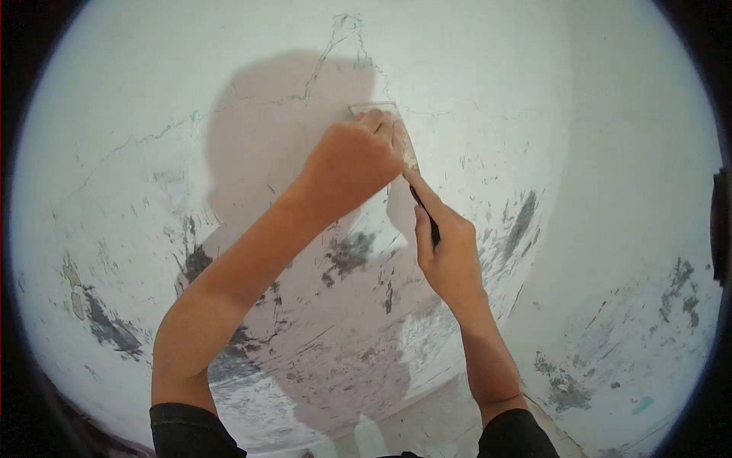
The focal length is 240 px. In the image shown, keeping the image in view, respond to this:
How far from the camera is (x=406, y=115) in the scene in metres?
0.303

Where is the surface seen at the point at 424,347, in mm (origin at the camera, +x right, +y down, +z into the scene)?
(174, 395, 686)

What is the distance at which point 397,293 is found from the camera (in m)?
0.480

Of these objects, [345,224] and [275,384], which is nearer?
[345,224]

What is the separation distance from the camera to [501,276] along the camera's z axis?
0.728m

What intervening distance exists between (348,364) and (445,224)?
0.492m

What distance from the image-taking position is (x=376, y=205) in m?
0.358

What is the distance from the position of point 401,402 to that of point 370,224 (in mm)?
1088

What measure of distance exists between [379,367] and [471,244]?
56.3 centimetres

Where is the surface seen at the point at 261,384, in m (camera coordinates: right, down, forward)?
(-0.268, 0.382, 0.430)

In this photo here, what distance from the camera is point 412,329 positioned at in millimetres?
587

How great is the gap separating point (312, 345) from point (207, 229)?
1.057 ft

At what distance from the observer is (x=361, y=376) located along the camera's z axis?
1.972 ft

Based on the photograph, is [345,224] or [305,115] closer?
[305,115]

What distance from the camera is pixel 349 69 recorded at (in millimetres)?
242

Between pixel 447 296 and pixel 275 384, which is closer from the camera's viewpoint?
pixel 447 296

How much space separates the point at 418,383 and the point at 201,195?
42.87 inches

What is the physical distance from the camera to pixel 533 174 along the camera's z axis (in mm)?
555

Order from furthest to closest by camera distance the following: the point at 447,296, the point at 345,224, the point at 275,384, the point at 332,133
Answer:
1. the point at 275,384
2. the point at 345,224
3. the point at 447,296
4. the point at 332,133

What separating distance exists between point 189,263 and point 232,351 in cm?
21.3

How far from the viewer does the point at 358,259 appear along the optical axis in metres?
0.389

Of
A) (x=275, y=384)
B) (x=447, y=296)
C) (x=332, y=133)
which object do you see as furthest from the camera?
(x=275, y=384)

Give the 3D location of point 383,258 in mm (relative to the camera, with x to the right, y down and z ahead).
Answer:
(21, 55, 414)
